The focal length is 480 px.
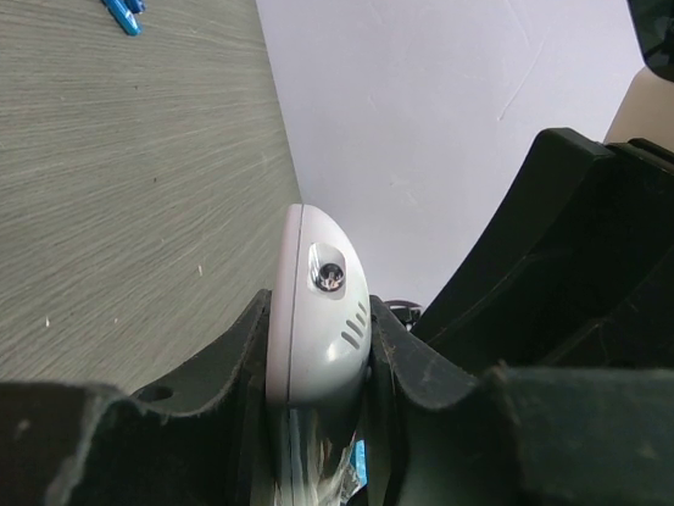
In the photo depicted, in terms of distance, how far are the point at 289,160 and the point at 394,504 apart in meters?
0.64

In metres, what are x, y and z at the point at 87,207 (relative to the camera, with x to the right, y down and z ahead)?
(-0.139, -0.025, 0.263)

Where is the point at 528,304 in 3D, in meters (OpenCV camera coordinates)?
(0.062, 0.016, 0.155)

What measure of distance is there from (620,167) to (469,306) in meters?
0.06

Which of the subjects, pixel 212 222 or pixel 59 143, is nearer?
pixel 59 143

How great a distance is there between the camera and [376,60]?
67.0 cm

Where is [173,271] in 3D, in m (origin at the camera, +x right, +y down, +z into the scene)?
(-0.117, 0.013, 0.340)

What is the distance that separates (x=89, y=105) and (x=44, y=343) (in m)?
0.14

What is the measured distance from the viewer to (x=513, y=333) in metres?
0.16

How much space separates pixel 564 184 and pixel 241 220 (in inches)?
14.82

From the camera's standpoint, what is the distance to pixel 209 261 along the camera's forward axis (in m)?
0.40

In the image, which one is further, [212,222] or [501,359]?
[212,222]

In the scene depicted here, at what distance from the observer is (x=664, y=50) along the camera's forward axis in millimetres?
133

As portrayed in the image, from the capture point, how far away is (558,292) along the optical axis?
154 mm

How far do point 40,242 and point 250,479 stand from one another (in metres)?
0.20

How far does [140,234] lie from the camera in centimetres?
30.9

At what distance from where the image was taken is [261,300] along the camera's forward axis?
13.5 centimetres

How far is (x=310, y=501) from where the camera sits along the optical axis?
0.10 meters

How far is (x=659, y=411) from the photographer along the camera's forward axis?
0.03 metres

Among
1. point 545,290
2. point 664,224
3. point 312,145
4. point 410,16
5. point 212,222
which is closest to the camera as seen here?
point 664,224

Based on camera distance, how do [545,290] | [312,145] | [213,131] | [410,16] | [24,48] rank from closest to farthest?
[545,290] → [24,48] → [213,131] → [410,16] → [312,145]

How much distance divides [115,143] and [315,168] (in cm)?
45.5

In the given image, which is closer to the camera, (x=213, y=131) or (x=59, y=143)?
(x=59, y=143)
